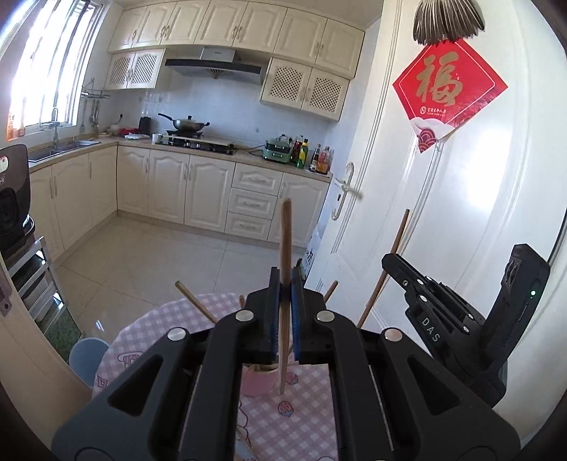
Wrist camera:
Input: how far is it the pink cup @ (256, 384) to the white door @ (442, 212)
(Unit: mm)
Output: My estimate is 514 millimetres.
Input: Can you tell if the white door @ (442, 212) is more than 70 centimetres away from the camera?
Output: No
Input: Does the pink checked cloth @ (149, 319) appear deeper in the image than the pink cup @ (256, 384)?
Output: Yes
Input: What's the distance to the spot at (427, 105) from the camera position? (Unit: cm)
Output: The camera is 44.8 centimetres from the spot at (427, 105).
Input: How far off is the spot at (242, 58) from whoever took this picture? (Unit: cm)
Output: Approximately 166.3 centimetres.
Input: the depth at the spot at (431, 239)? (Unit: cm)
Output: 44.5 centimetres, roughly.
